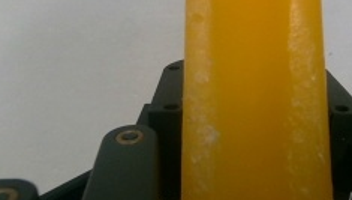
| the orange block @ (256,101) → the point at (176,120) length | 2.3 centimetres |
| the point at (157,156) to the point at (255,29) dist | 3.7 centimetres |
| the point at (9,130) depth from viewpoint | 16.0 centimetres |
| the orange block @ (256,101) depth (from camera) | 7.1 centimetres |
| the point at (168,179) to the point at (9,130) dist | 10.5 centimetres |
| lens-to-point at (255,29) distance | 7.4 centimetres |
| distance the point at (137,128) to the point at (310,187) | 4.3 centimetres |
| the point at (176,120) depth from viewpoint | 8.4 centimetres |
